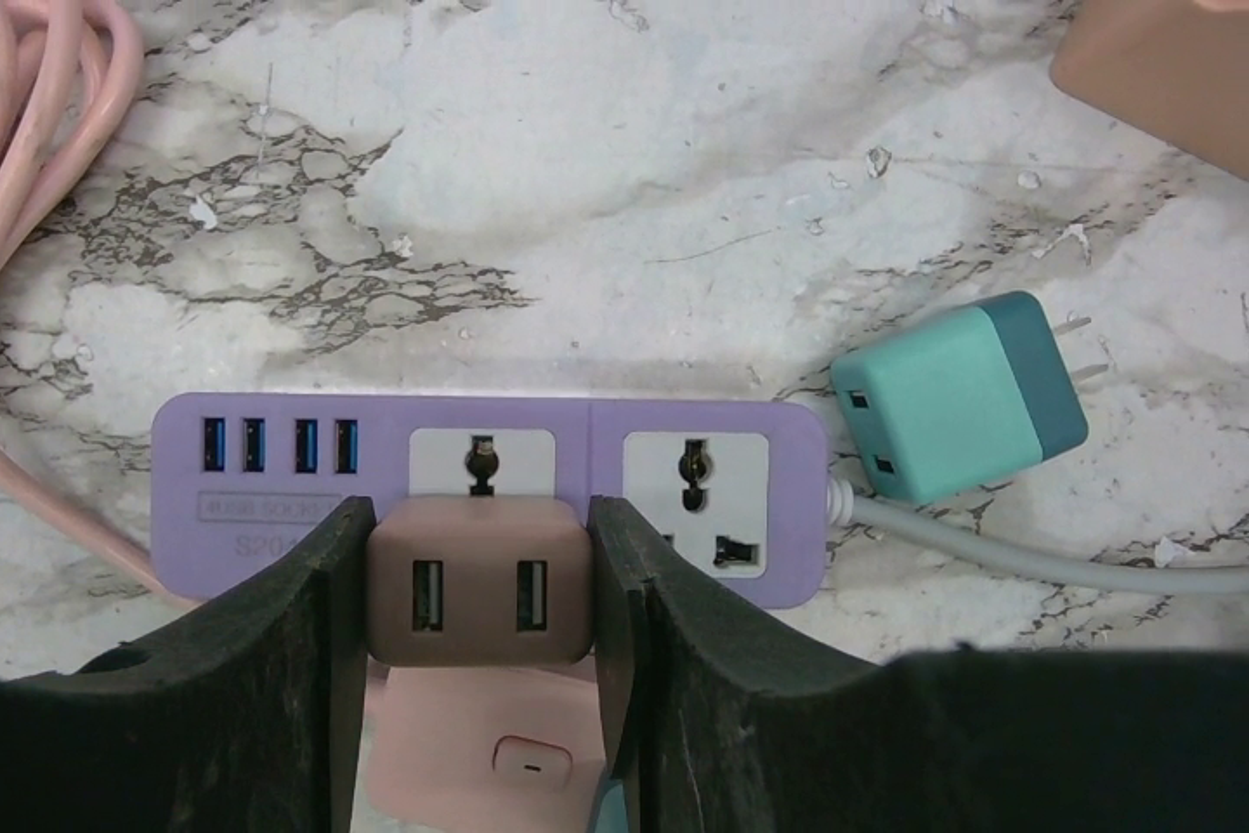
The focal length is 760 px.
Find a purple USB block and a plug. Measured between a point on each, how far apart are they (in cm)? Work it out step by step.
Purple USB block: pixel (233, 512), depth ≈ 17.5 cm
Plug: pixel (958, 398), depth ≈ 17.8 cm
Gap across the image ≈ 17.3 cm
Depth gap = 17.8 - 17.5 = 0.3 cm
Total distance = √(gap across the image² + depth gap²) = √(17.3² + 0.3²) = 17.3 cm
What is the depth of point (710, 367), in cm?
20.4
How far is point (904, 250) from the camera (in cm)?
20.4
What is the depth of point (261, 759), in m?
0.075
